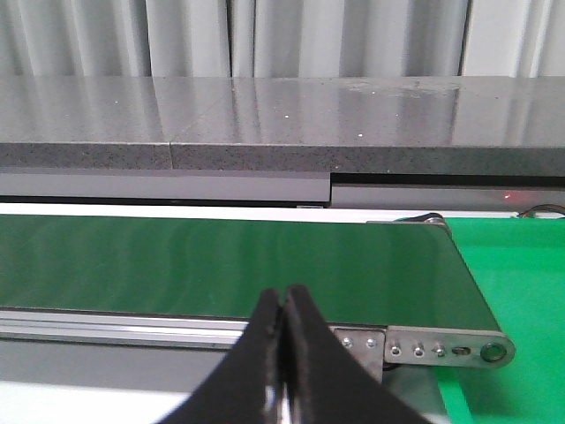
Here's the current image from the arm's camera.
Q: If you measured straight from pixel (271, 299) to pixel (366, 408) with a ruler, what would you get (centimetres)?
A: about 4.3 cm
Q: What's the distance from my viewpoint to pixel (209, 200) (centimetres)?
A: about 64.8 cm
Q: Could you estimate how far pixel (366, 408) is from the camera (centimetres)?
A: about 6.3 cm
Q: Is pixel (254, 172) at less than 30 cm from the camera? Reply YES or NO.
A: NO
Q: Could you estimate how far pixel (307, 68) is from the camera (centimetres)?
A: about 120.7 cm
